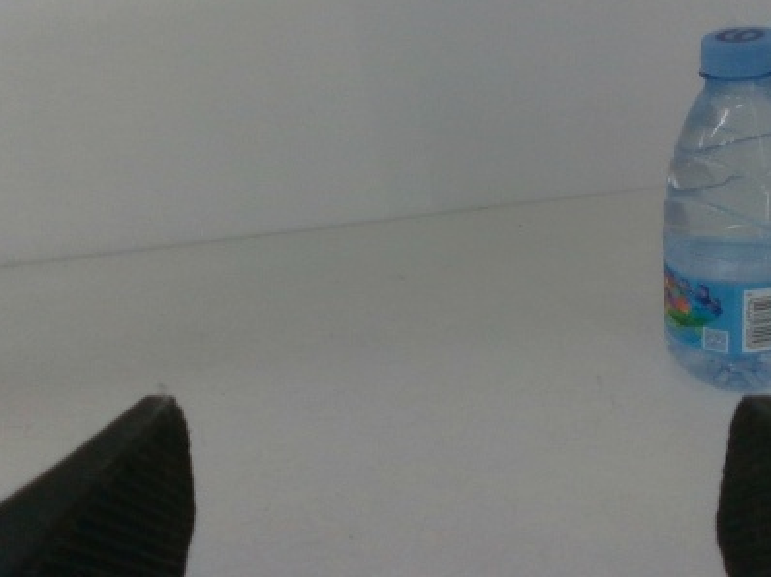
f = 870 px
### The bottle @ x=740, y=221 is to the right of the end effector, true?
yes

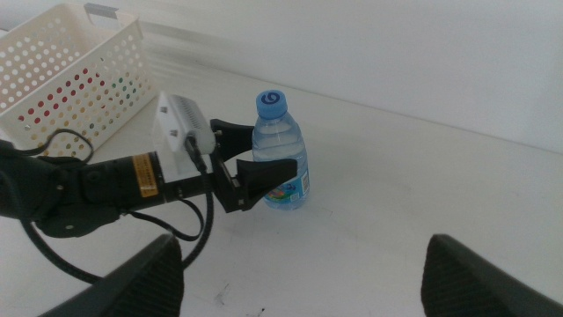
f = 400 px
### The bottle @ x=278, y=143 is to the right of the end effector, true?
no

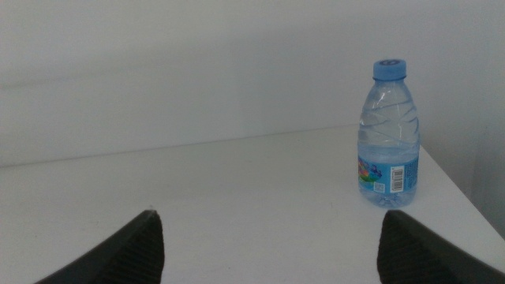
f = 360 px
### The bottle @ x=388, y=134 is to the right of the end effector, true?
yes

